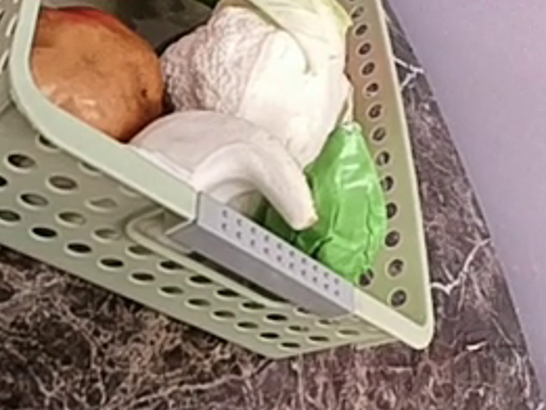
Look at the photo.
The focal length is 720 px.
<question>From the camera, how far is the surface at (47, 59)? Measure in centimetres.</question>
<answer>~21.5 cm</answer>
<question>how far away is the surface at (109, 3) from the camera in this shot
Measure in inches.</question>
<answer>~12.9 in</answer>
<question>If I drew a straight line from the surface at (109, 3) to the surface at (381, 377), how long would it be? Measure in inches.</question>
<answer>~10.2 in</answer>
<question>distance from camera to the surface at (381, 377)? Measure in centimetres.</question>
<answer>~41.8 cm</answer>
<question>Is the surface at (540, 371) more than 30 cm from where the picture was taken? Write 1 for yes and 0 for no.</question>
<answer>1</answer>
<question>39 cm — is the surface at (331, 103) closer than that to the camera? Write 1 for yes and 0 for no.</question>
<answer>1</answer>
